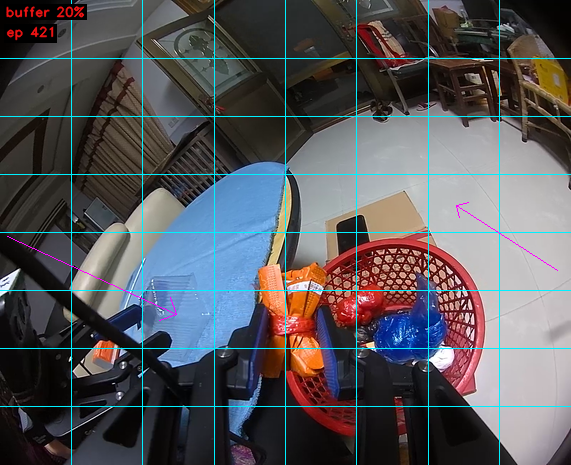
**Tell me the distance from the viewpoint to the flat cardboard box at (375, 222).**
About 48 centimeters

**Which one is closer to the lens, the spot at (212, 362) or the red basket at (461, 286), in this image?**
The spot at (212, 362)

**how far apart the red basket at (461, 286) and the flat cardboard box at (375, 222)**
About 31 centimeters

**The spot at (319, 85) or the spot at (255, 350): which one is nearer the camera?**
The spot at (255, 350)

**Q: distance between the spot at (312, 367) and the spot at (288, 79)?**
About 286 centimeters

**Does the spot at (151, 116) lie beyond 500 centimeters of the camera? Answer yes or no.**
No

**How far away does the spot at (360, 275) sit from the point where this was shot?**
About 31 centimeters

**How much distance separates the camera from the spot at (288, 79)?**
About 202 centimeters

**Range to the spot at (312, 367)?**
About 10 centimeters

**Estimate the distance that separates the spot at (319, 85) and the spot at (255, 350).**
About 298 centimeters

